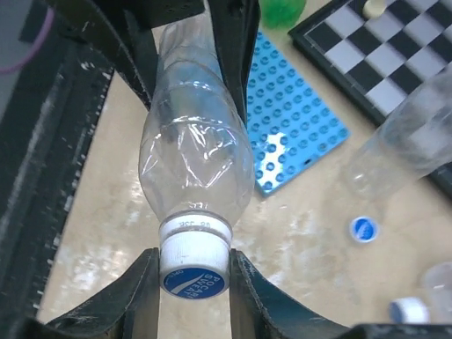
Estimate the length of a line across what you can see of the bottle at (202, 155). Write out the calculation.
Real size ≈ 5.5 cm
Endpoints: (139, 168), (249, 146)
Size in the image = sqrt((249 - 139)^2 + (168 - 146)^2) = 112 px
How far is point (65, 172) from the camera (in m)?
0.397
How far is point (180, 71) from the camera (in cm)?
18.2
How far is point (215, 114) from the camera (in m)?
0.164
